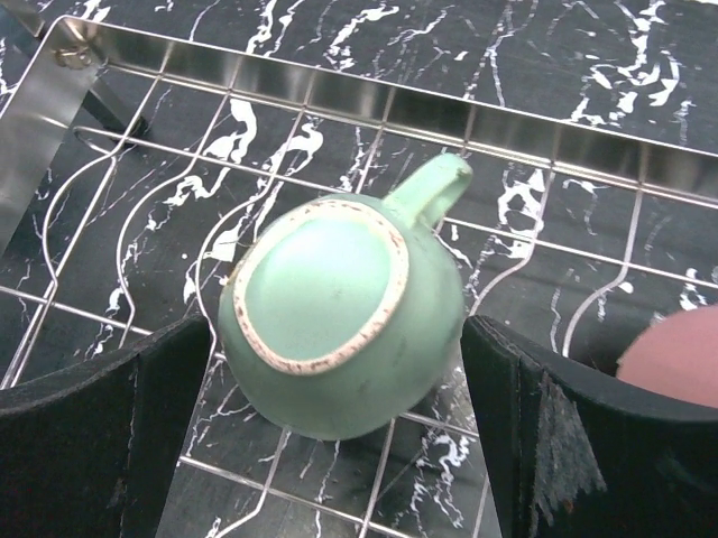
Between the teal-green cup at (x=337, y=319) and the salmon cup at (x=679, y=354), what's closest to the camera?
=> The teal-green cup is nearer.
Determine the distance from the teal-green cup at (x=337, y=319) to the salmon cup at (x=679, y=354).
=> Around 11.4 centimeters, point to point.
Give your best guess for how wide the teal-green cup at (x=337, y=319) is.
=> Approximately 7.7 centimeters.
